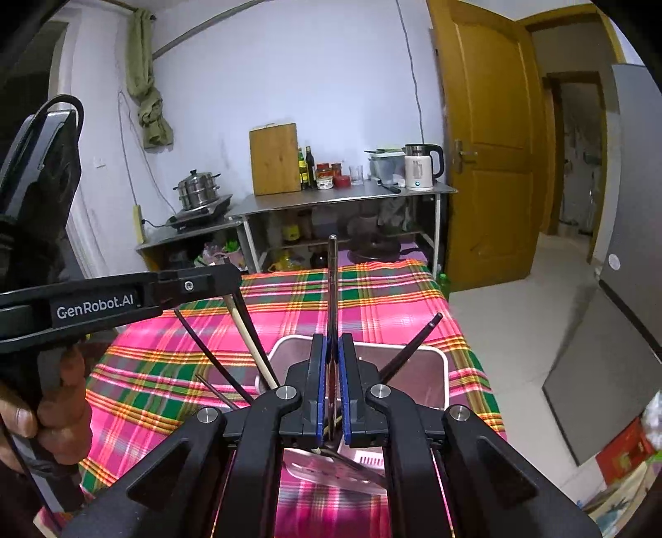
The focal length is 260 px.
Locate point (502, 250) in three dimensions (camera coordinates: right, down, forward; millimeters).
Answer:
(1173, -182, 1424)

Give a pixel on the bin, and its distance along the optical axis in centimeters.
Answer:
(441, 360), 18.3 centimeters

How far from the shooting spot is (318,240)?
1591mm

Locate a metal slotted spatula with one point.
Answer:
(332, 282)

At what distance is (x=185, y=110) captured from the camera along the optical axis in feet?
4.090

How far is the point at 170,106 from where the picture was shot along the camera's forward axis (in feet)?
3.963

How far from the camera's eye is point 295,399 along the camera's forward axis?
0.242 ft

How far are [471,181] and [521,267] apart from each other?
0.855 meters

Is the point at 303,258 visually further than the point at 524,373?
Yes

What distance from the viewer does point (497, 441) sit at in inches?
1.92

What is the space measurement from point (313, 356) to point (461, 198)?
145.3 cm

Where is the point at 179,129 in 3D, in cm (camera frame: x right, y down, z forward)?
(-101.9, -101.5, 130.9)

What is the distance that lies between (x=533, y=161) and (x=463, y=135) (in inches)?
23.54

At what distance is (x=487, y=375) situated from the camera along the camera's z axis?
995 mm

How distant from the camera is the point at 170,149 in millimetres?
1368

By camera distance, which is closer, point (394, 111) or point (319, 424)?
point (319, 424)

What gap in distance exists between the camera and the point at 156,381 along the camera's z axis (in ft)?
1.141

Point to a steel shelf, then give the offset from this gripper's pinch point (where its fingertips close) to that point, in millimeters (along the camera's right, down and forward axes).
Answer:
[344,199], offset (73, -409, 1040)

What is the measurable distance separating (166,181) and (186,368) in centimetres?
166.5

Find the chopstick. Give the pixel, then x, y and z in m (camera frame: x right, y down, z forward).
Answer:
[253,346], at (-0.050, 0.046, 0.164)

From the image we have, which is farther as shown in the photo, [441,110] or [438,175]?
[441,110]
